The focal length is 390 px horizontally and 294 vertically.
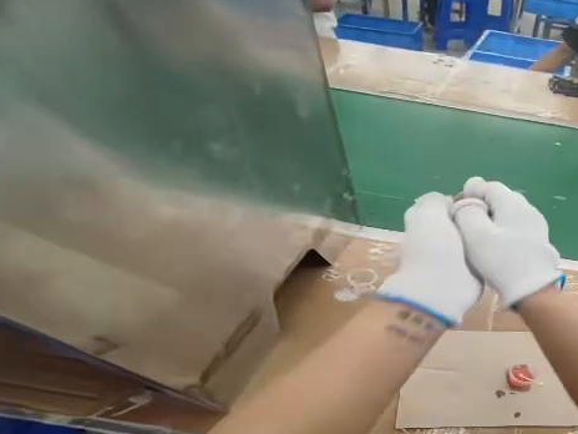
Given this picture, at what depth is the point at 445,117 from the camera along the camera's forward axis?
1.067 metres

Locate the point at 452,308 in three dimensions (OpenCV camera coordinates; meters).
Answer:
(0.100, 0.076, 0.249)

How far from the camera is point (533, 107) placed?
0.984 metres

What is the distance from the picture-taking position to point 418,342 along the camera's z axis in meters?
0.236

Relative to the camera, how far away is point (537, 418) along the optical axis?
1.013 feet

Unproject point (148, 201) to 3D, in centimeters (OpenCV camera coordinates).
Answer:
(-8.2, -0.8, 34.2)

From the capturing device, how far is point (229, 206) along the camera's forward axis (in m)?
0.398

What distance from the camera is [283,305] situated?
54.9cm

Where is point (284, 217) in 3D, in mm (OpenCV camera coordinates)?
(-4, 1, 473)

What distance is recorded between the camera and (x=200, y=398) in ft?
1.271

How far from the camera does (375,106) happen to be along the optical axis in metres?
1.123

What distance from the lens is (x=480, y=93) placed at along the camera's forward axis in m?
1.061
